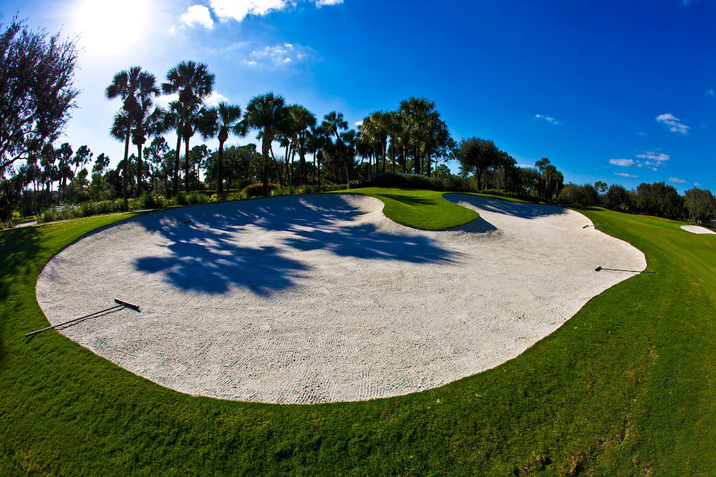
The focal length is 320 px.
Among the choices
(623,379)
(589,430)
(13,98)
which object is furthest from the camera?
(13,98)

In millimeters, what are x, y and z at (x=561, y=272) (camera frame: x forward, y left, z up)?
(8875, -5686, -959)

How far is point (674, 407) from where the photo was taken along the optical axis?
3.95 metres

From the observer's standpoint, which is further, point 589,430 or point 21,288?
point 21,288

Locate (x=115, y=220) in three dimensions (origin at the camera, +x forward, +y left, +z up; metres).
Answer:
(12.45, 9.49, 0.70)

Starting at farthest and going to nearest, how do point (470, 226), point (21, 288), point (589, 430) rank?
1. point (470, 226)
2. point (21, 288)
3. point (589, 430)

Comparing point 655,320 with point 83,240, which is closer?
point 655,320

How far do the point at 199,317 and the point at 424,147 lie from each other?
123ft

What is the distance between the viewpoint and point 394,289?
714 cm

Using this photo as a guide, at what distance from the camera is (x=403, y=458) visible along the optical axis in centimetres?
320

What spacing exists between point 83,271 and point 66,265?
2.24 ft

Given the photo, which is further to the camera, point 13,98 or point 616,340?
point 13,98

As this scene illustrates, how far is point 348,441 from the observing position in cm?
335

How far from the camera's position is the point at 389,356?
4793 mm

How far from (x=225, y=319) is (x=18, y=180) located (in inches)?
2089

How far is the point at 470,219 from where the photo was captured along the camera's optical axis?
13445 millimetres

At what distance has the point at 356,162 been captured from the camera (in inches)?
2569

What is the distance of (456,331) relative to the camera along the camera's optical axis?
553 centimetres

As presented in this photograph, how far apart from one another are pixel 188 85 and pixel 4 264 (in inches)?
994

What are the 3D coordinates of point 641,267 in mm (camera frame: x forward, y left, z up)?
(9516, -8475, -857)

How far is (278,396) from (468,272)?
607 cm

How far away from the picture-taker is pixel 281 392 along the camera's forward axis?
156 inches

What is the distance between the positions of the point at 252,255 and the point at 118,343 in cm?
480
